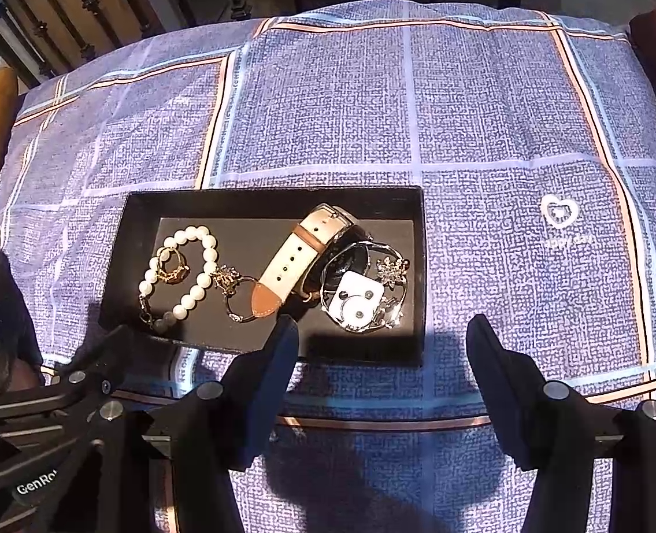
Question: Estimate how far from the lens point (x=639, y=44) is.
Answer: About 20.4 cm

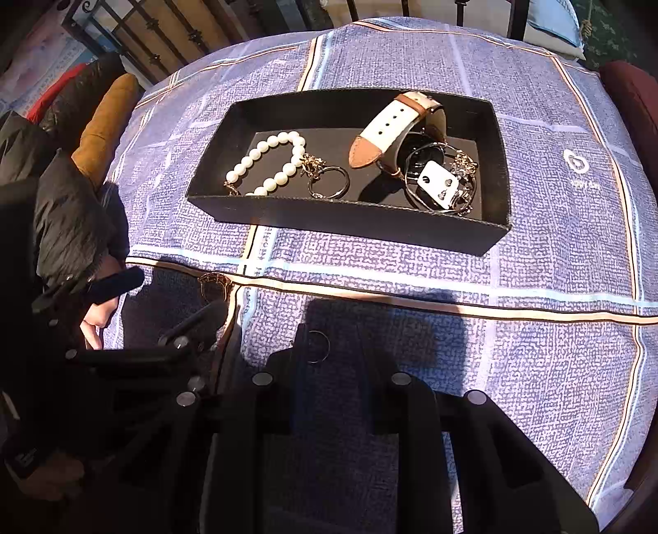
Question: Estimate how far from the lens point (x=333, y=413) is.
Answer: About 13.1 cm

